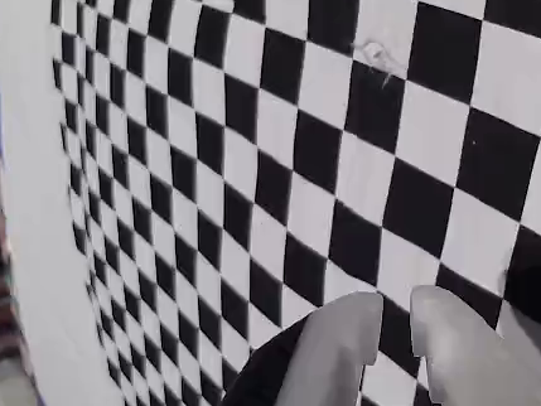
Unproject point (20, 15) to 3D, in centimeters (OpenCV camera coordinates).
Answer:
(-18.2, -13.0, 44.2)

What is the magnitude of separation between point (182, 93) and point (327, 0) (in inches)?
3.66

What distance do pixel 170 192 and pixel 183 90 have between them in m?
0.050

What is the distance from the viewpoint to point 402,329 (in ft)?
0.602

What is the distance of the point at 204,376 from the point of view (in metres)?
0.306

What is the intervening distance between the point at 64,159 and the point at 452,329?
13.86 inches

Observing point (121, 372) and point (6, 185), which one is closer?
point (121, 372)

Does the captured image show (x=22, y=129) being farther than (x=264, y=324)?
Yes

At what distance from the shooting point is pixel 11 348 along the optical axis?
1.340 m

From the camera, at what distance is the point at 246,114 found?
0.225 meters

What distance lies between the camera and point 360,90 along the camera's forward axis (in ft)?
0.581

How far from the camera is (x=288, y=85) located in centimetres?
20.2

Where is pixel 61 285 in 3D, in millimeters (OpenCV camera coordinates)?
(-159, 62, 492)

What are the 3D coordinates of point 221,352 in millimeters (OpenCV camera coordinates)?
(-21, 62, 284)

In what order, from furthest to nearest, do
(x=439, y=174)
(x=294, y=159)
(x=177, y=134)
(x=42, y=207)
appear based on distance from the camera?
1. (x=42, y=207)
2. (x=177, y=134)
3. (x=294, y=159)
4. (x=439, y=174)

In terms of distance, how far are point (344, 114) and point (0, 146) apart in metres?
0.473

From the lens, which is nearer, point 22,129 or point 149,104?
point 149,104

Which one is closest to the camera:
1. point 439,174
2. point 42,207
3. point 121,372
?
point 439,174

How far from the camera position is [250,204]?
0.769 ft

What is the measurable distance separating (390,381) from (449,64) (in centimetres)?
9.4

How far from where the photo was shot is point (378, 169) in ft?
0.583

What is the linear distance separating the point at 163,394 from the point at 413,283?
0.744 ft

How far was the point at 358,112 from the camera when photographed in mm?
179
